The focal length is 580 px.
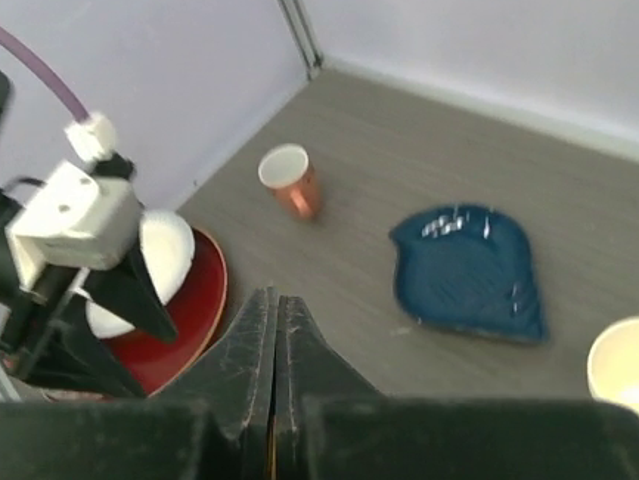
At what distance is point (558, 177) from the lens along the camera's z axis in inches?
27.78

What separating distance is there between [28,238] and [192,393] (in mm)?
225

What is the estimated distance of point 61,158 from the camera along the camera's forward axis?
0.812 metres

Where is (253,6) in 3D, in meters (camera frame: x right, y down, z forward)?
(-0.108, -0.378, 0.929)

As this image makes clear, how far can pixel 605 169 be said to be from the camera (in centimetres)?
69.1

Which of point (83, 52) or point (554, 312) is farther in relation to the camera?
point (83, 52)

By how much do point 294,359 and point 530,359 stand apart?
0.546m

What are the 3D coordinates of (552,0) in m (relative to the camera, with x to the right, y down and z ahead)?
(0.257, -0.264, 0.647)

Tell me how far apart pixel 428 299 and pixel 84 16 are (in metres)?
0.575

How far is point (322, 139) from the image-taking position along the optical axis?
2.910ft

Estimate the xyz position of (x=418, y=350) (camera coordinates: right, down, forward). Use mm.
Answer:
(106, 119, 631)

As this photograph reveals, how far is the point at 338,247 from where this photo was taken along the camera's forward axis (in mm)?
751

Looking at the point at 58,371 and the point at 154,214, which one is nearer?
the point at 58,371

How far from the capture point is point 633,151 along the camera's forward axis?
695mm

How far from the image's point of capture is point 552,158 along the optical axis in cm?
72.5

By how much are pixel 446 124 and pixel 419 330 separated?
321 millimetres

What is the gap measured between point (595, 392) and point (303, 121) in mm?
620

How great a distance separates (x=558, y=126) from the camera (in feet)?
2.474

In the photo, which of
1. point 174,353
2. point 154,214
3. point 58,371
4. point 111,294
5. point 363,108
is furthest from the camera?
point 363,108

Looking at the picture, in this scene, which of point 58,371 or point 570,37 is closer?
point 58,371

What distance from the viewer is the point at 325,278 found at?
2.386 ft

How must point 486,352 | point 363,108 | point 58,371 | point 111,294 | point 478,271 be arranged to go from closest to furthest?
point 58,371, point 111,294, point 486,352, point 478,271, point 363,108

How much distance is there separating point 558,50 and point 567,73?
32mm
